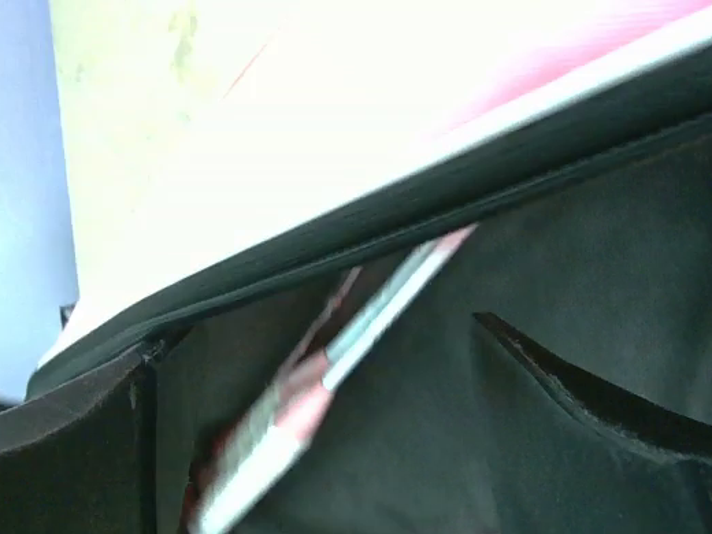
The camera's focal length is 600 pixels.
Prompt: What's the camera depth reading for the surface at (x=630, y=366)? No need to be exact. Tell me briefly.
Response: The surface at (x=630, y=366) sits about 9 in away.

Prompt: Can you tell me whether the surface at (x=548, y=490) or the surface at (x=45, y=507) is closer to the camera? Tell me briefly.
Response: The surface at (x=45, y=507) is the nearer one.

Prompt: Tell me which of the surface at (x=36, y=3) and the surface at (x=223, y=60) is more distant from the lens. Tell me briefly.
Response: My answer is the surface at (x=36, y=3).

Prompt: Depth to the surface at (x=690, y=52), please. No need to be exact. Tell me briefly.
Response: Estimated at 3 in.

